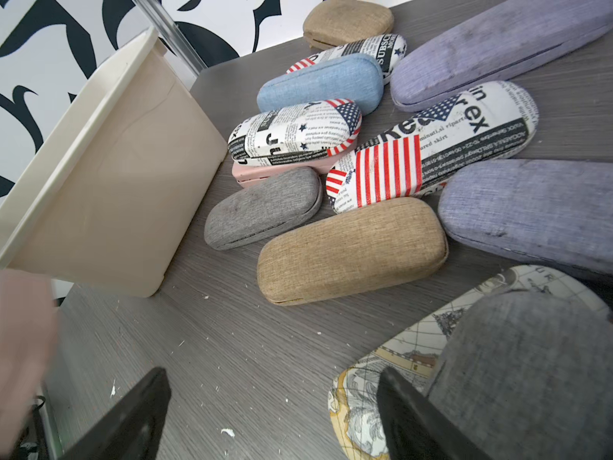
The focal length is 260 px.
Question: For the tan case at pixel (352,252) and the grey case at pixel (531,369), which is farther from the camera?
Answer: The tan case.

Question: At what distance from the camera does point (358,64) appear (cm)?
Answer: 27 centimeters.

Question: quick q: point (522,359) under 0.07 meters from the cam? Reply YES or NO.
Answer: NO.

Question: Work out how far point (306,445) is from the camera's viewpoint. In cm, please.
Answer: 20 centimeters.

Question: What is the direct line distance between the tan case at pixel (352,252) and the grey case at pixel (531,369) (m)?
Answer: 0.11 meters.

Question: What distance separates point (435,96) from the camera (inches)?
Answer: 10 inches.

